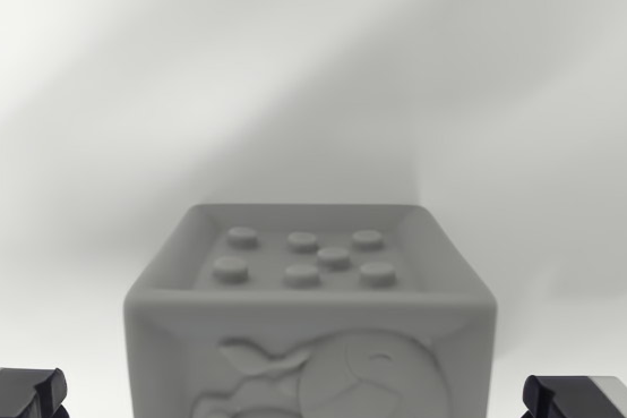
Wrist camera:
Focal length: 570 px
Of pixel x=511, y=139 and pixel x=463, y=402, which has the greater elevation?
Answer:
Pixel x=463, y=402.
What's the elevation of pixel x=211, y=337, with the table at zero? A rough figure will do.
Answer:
About 5 centimetres.
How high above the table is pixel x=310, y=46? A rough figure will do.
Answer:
About 0 centimetres.
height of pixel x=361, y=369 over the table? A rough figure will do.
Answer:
About 5 centimetres.
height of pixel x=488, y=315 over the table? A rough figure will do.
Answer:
About 5 centimetres.
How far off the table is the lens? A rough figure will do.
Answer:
About 13 centimetres.
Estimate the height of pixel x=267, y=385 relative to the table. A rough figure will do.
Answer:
About 5 centimetres.
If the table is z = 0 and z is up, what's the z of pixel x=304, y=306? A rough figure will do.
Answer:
About 5 centimetres.
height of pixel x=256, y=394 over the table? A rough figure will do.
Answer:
About 5 centimetres.
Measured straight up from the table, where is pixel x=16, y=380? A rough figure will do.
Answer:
About 4 centimetres.
